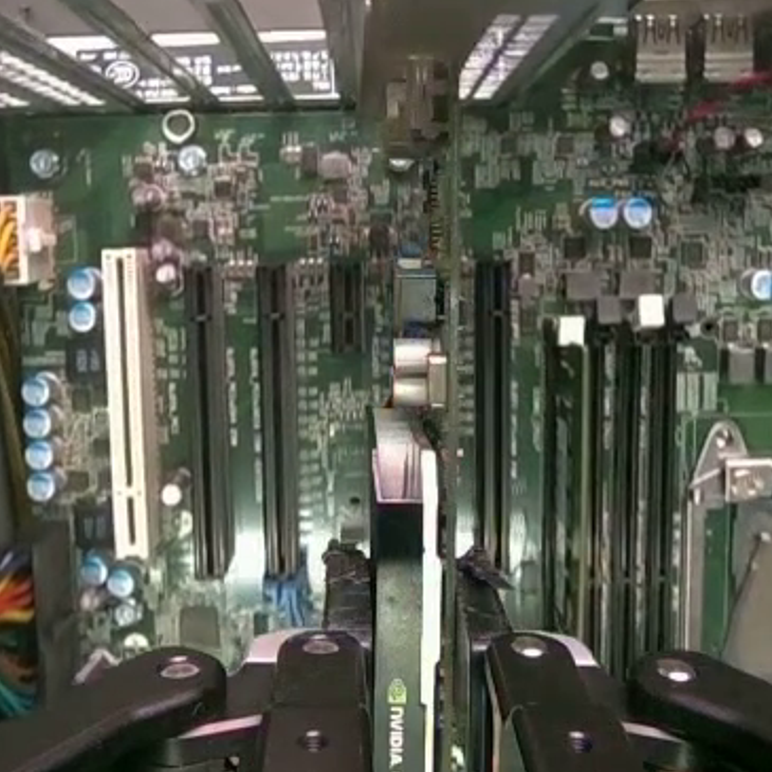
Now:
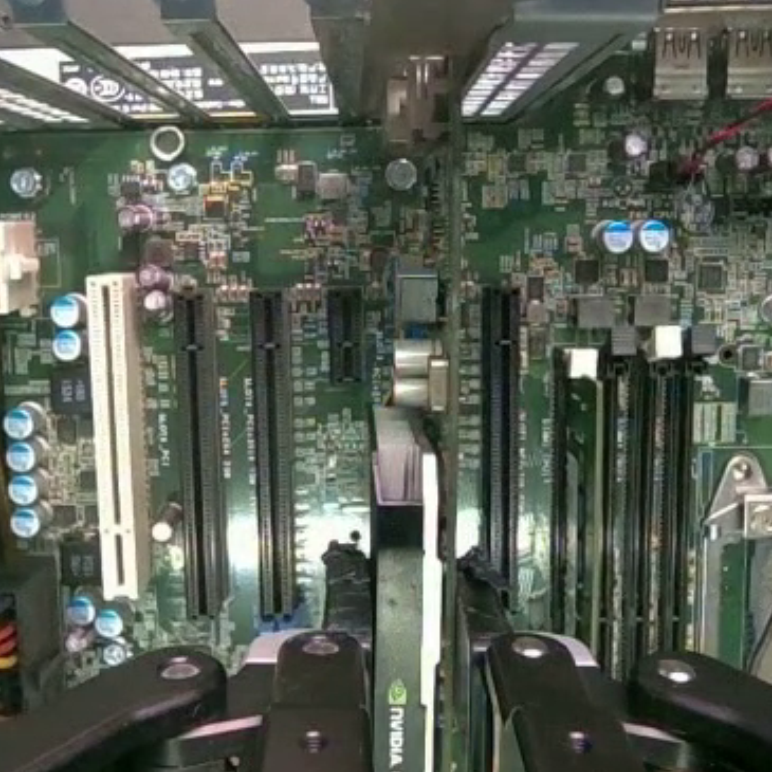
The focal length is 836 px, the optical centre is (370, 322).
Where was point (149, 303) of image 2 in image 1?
[160, 276]
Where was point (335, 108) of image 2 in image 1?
[336, 93]
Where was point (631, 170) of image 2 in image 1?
[616, 151]
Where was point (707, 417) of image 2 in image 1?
[690, 386]
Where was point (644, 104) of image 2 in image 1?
[628, 90]
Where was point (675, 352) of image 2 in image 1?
[658, 321]
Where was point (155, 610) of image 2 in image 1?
[164, 573]
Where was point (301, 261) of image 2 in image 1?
[304, 237]
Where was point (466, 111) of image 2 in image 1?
[460, 94]
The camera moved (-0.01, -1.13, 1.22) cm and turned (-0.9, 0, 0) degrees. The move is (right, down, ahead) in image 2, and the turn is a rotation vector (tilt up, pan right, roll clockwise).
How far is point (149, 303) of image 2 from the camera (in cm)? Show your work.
In image 1: (160, 276)
Lens distortion: small
Without the rotation = (160, 276) rotated by (0.9, 0, 0) degrees = (160, 263)
Parallax in y = 263 - 303 = -40 px
Pixels from centre = 263 - 322 = -59 px
Depth = (focal length * move down - pixels from centre * move ahead) / parallax = (836 * (-1.13) - (-59) * 1.22) / (-40) = (-944.68 - (-71.98)) / (-40) = -872.7 / (-40) = 21.8 cm
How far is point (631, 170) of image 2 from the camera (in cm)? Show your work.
In image 1: (616, 151)
Lens distortion: small
Without the rotation = (616, 151) rotated by (0.9, 0, 0) degrees = (617, 137)
Parallax in y = 137 - 170 = -33 px
Pixels from centre = 137 - 322 = -185 px
Depth = (focal length * move down - pixels from centre * move ahead) / parallax = (836 * (-1.13) - (-185) * 1.22) / (-33) = (-944.68 - (-225.7)) / (-33) = -718.98 / (-33) = 21.8 cm
